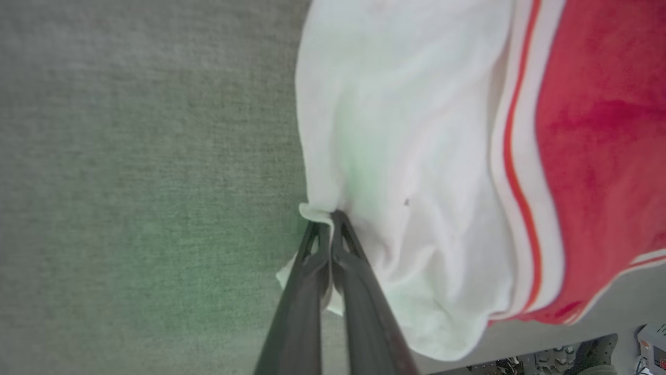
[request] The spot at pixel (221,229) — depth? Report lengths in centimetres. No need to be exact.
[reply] About 9 centimetres.
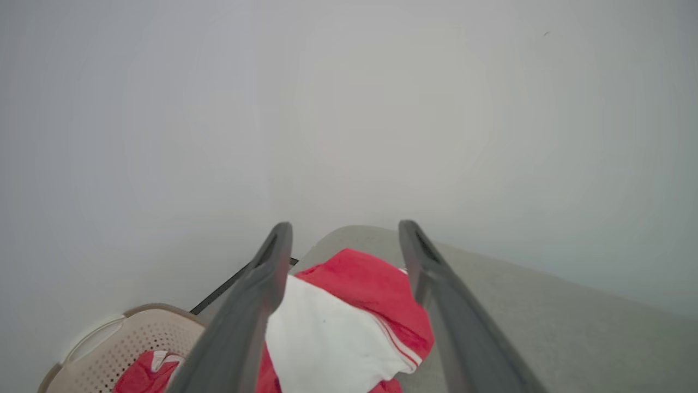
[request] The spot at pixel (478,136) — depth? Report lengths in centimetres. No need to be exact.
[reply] About 46 centimetres.
